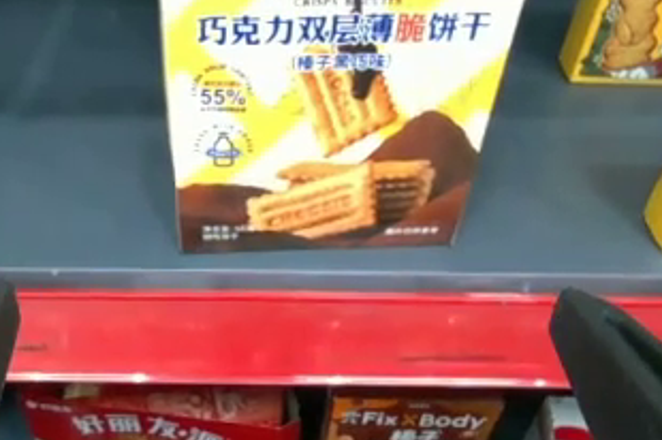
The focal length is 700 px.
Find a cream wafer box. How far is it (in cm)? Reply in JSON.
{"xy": [336, 39], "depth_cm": 23.3}
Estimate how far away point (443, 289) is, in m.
0.291
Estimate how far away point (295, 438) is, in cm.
62.7
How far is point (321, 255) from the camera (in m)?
0.297
